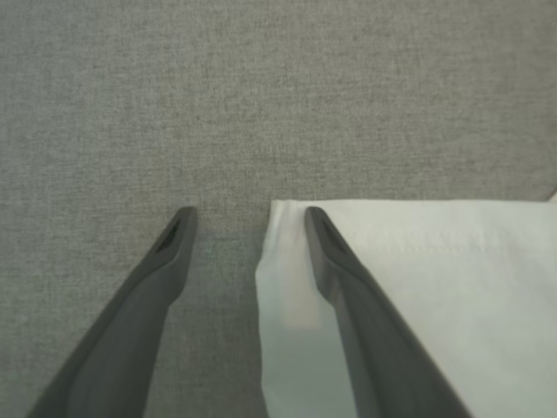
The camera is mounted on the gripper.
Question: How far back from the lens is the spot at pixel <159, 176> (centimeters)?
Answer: Roughly 10.1 centimeters

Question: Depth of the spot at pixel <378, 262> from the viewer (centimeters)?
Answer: Roughly 10.5 centimeters

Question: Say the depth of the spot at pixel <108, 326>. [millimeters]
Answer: Roughly 58 millimeters

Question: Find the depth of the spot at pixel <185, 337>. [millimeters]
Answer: Roughly 99 millimeters

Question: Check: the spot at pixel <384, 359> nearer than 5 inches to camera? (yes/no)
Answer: Yes

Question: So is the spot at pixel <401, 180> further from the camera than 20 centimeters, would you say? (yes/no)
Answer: No

